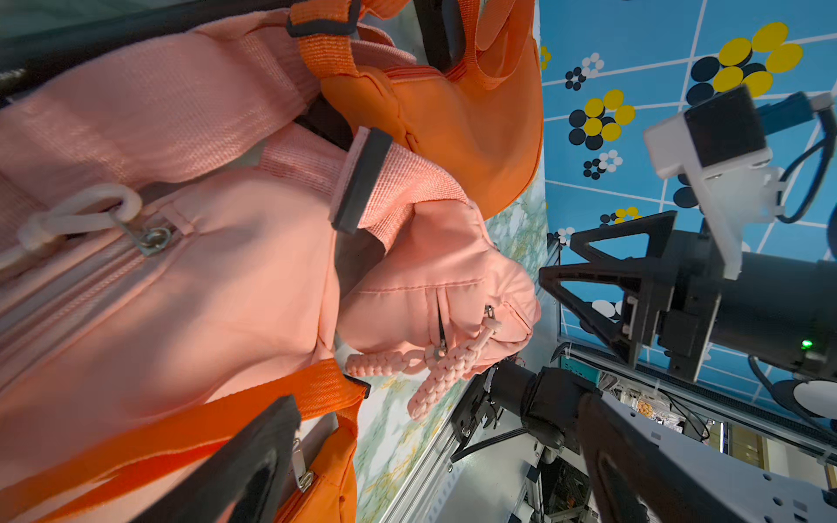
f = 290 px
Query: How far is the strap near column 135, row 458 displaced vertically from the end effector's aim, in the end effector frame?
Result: down: 29 mm
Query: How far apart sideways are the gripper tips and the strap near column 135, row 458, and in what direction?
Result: left: 112 mm
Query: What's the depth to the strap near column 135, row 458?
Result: approximately 111 mm
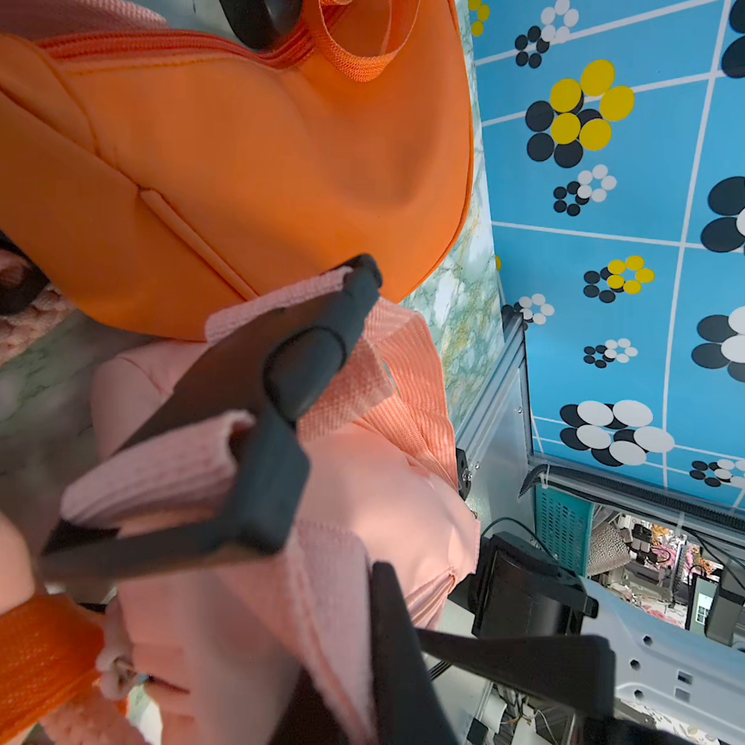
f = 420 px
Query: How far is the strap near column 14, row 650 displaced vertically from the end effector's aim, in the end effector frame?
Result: down: 21 mm
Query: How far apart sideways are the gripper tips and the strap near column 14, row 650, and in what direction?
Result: left: 85 mm
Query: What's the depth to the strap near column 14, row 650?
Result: approximately 104 mm
